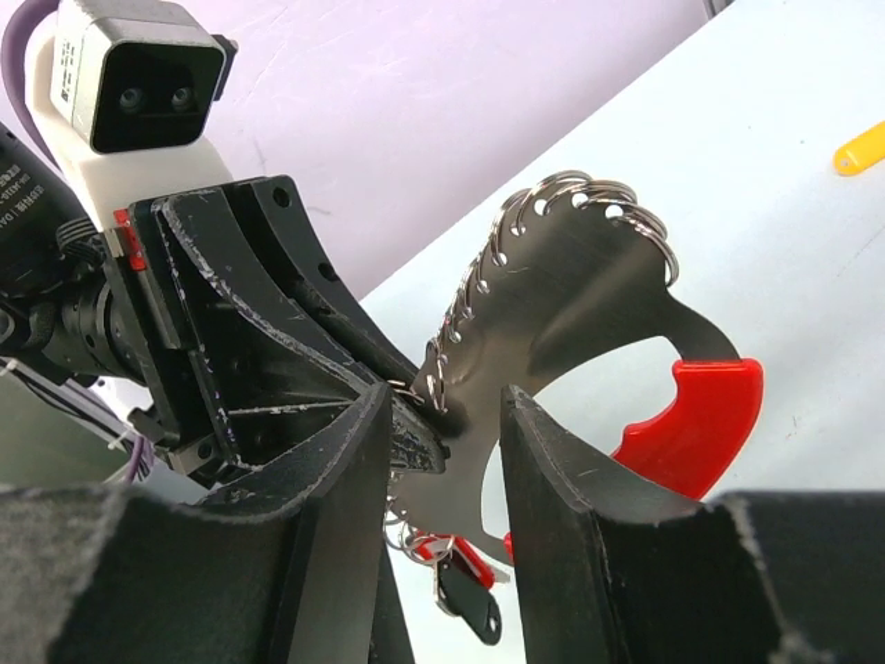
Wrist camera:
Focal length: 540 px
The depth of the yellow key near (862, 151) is 370 mm.
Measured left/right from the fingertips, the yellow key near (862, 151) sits 287 mm right.
